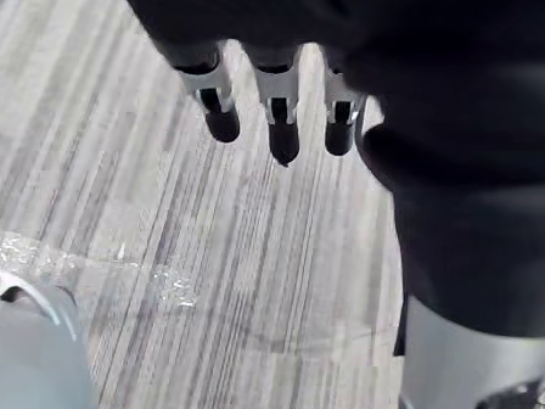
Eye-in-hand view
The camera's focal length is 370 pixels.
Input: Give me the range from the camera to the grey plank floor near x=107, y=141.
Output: 60.5 centimetres.
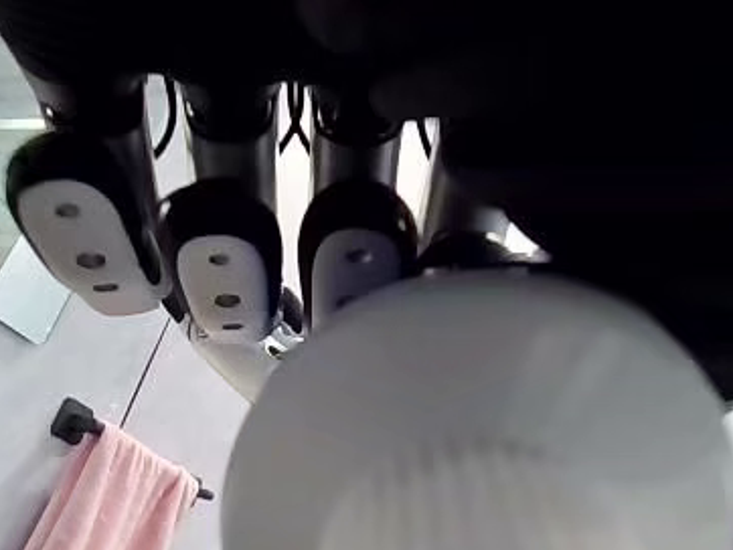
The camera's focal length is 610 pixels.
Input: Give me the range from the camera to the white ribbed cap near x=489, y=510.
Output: 5.4 centimetres.
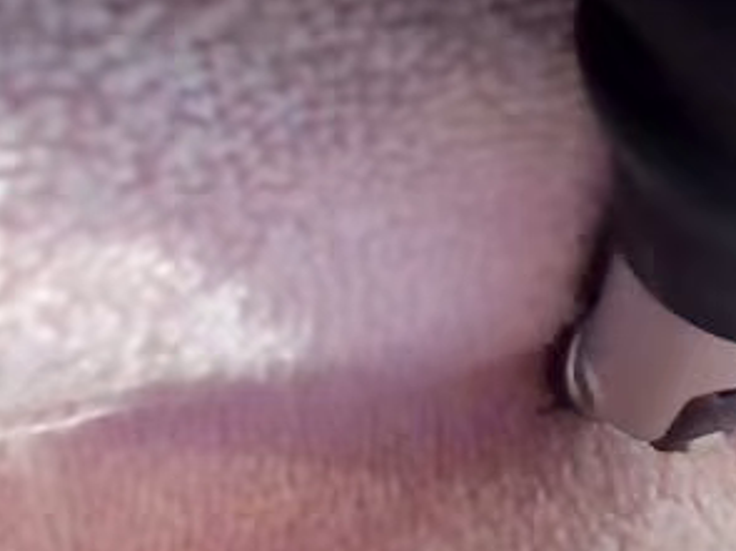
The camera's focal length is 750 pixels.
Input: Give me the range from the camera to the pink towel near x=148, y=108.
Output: 8.5 centimetres.
